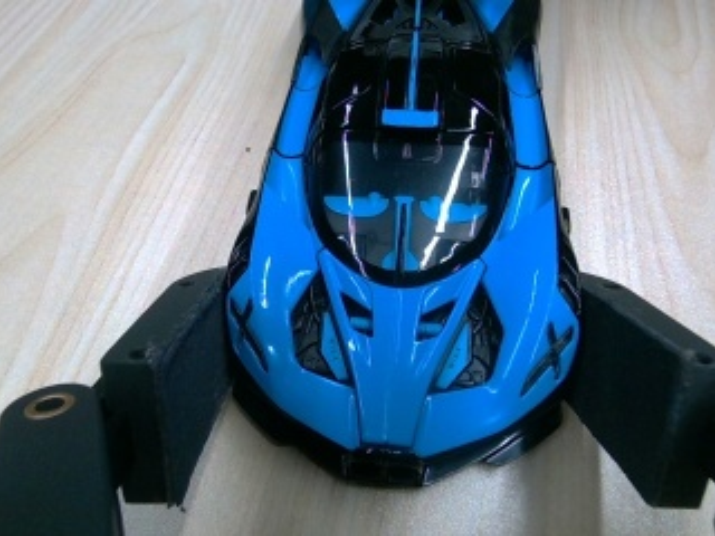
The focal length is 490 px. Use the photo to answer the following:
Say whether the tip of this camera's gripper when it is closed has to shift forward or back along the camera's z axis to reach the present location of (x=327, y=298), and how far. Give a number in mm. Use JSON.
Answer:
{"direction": "back", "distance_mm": 31}

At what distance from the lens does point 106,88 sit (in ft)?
0.524

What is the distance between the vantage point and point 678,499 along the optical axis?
68 mm

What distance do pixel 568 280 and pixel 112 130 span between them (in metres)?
0.138

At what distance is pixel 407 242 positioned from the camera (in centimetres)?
8.5

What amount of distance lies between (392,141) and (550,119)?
77 mm

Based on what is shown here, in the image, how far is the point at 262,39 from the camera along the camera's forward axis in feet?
0.559

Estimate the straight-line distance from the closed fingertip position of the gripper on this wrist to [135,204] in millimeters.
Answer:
76

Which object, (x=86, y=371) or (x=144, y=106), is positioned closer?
(x=86, y=371)

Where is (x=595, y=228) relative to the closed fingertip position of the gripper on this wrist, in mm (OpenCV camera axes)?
(53, -17, 10)

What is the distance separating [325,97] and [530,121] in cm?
4.2

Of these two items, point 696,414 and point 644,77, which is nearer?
point 696,414

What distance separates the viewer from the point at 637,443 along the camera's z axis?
0.071m

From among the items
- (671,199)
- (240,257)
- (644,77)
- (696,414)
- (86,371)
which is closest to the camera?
(696,414)

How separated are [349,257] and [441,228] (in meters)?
0.017

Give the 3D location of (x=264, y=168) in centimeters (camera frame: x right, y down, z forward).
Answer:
(-1.9, -2.0, 9.8)

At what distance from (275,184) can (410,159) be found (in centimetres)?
2.6

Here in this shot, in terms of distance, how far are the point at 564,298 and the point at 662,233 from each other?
0.062 meters

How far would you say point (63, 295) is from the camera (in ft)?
0.391

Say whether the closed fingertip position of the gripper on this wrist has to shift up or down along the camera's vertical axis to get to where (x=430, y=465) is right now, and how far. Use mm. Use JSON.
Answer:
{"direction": "down", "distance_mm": 23}

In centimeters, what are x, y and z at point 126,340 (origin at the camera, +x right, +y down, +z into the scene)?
(-3.2, 1.0, 6.6)

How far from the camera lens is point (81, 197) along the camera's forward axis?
135 millimetres

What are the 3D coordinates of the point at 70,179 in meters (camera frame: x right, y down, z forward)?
(-0.084, -0.026, 0.139)

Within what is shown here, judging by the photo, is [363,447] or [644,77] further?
[644,77]

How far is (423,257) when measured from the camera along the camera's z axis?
0.276ft

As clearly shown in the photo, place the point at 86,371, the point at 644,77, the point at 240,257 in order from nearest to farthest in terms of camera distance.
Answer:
the point at 240,257 → the point at 86,371 → the point at 644,77

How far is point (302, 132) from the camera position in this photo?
0.099 m
